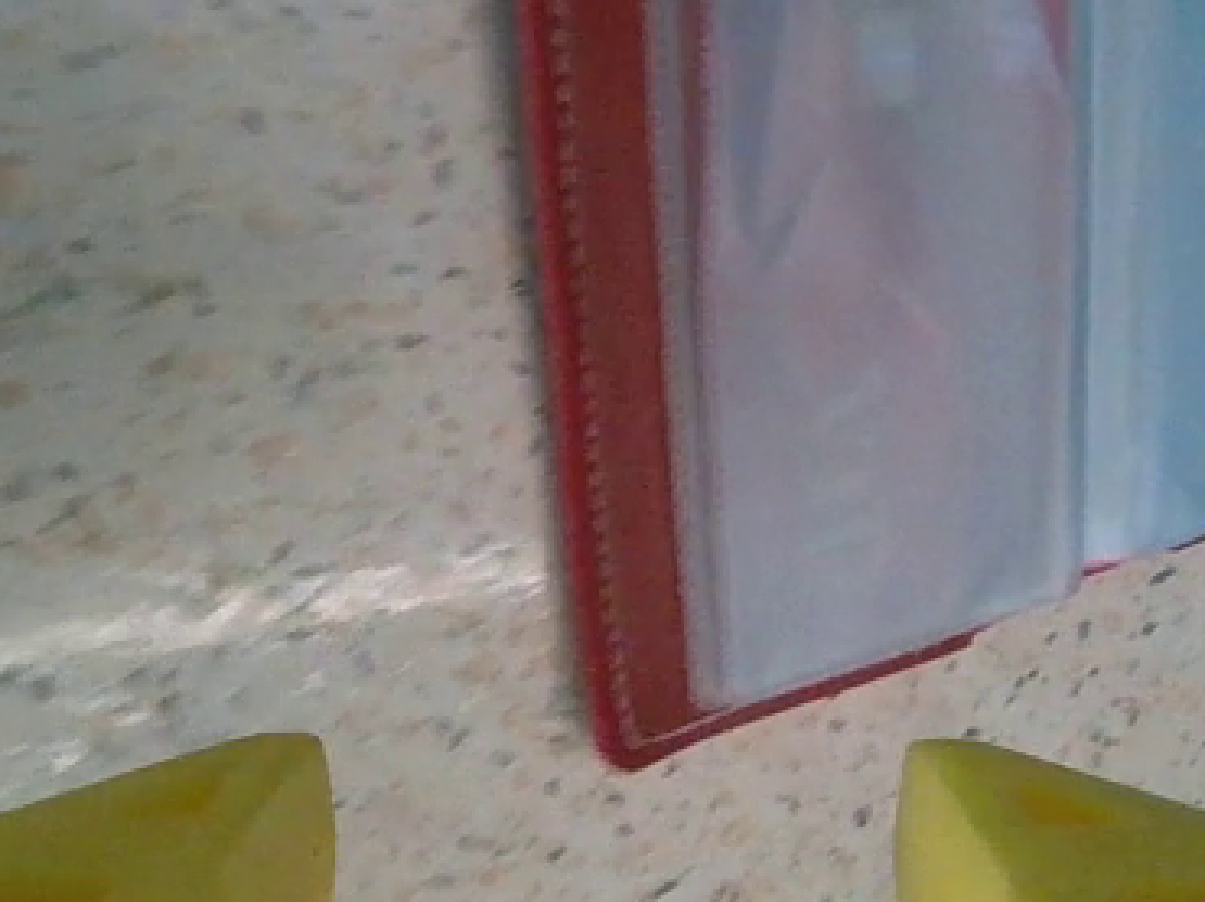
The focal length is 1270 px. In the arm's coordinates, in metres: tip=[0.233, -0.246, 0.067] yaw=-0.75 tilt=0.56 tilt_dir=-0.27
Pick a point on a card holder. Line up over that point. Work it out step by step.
Card holder: at (991, 200)
Spot straight below the gripper: (371, 545)
Gap right in the picture ≈ 0.076 m
Gap up in the picture ≈ 0.036 m
Picture right, in the arm's axes = (cos(yaw), sin(yaw)) = (cos(-0.75), sin(-0.75)) = (0.732, -0.682)
Picture up, in the arm's axes = (-sin(yaw), cos(yaw)) = (0.682, 0.732)
Move = gap right × picture right + gap up × picture up = 0.076 × (0.732, -0.682) + 0.036 × (0.682, 0.732) = (0.080, -0.025) m
New position = tip + move = (0.233, -0.246) + (0.080, -0.025) = (0.313, -0.271) m
Distance to move = √(0.080² + (-0.025)²) = 0.084 m
Already lined up (within 0.02 m)? 0.084 ≥ 0.02, so no
